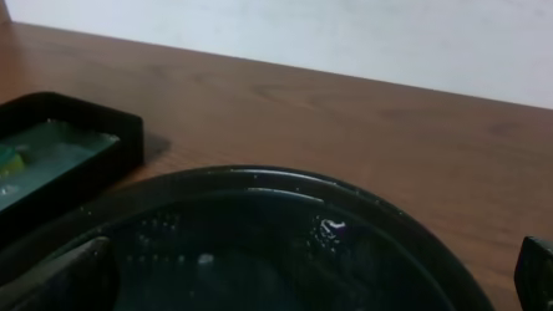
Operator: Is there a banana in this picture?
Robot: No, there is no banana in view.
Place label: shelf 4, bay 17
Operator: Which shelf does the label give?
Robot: The label gives shelf 4.
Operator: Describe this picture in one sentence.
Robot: A large, dark, round object with shiny wet-looking spots sits on a brown wood-grain surface, with part of a black rectangular tray to its left and a pale wall behind.
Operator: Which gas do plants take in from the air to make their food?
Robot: Plants take in carbon dioxide to make their food.
Operator: Determine the left-right offset of the tray at <290, 195> from the fingertips. Use cm. Answer in JSON. Use signs: + is left.
Robot: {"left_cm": 1.9}
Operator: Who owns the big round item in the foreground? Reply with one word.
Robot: Unknown
Operator: Estimate how much forward motion is left before the fingertips draw even with the tray at <290, 195>. Use cm. Answer in JSON.
Robot: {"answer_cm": 23.9}
